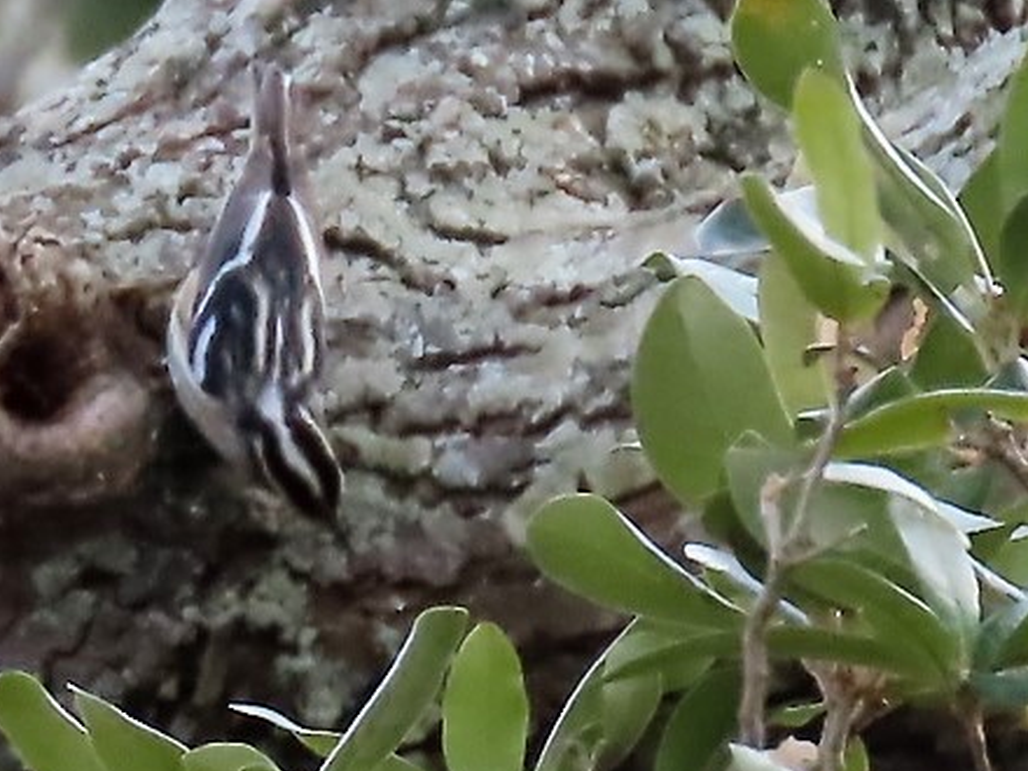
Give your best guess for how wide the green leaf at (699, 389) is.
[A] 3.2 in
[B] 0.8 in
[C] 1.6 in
C
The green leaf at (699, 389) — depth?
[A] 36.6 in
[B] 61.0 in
A
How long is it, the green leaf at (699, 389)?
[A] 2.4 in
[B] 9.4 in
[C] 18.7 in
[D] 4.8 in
A
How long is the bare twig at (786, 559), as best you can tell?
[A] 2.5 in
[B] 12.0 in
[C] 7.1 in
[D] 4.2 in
D
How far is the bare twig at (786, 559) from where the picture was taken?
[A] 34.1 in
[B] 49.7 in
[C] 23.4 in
A
